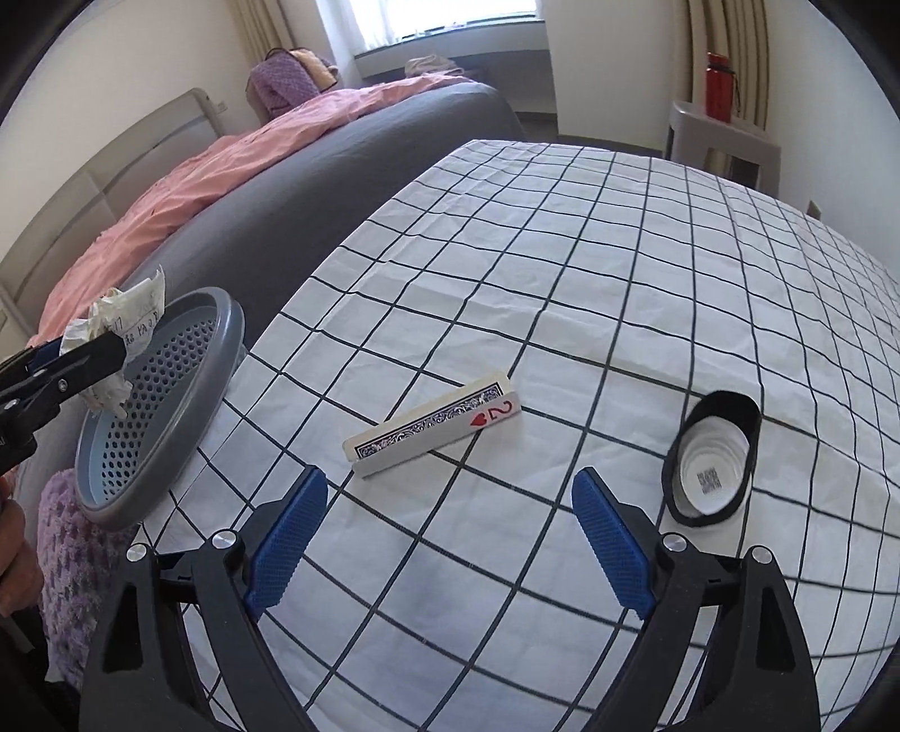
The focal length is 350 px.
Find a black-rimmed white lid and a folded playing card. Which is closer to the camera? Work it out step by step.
Black-rimmed white lid: pixel (711, 467), depth ≈ 12.5 cm
Folded playing card: pixel (433, 431), depth ≈ 15.8 cm
Depths: 12.5 < 15.8
Answer: black-rimmed white lid
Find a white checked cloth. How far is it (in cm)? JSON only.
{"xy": [619, 253], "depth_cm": 22.2}
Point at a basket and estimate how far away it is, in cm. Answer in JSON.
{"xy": [157, 406], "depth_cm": 33.1}
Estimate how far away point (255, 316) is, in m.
0.47
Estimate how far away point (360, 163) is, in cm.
53.2
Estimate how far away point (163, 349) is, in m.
0.32
